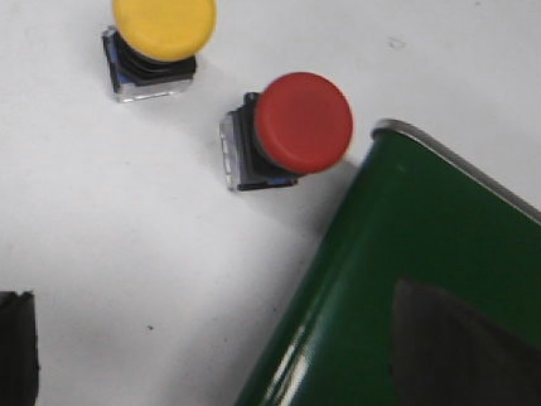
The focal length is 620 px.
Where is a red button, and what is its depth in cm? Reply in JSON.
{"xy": [304, 119], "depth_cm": 23.0}
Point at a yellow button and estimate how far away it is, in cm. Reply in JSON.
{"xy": [164, 5], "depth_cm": 22.6}
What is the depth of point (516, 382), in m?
0.079
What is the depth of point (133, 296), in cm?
28.1
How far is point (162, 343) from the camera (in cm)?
28.1
